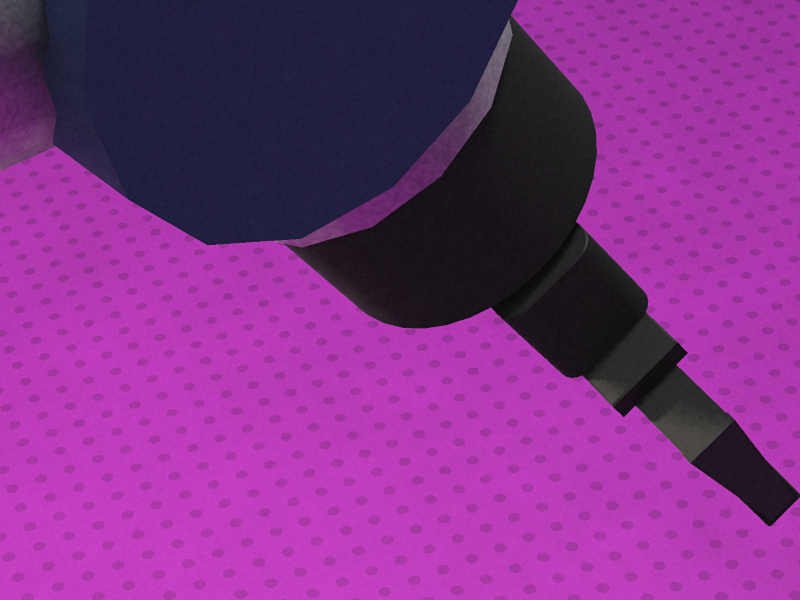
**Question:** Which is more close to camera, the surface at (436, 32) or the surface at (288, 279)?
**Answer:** surface at (436, 32)

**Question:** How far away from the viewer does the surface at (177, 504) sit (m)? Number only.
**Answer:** 1.059

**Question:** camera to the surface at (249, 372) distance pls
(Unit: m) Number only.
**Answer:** 1.134

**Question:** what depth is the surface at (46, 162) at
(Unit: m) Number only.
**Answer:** 1.297

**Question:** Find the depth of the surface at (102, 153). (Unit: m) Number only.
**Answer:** 0.351

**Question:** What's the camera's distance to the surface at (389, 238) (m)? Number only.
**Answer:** 0.432

